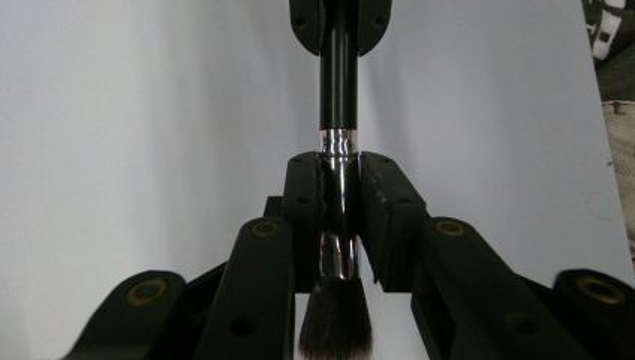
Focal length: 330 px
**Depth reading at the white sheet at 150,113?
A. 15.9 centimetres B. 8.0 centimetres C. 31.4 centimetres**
A

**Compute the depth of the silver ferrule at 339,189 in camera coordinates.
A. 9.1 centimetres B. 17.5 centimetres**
A

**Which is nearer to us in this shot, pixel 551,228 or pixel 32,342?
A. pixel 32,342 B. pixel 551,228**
B

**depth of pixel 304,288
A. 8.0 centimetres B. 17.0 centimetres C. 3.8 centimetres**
A

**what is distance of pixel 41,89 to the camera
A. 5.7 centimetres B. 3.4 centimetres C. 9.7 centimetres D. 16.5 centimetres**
D

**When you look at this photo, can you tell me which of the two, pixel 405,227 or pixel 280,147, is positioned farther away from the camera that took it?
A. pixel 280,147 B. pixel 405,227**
A

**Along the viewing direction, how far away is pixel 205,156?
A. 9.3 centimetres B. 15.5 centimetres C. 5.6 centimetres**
B

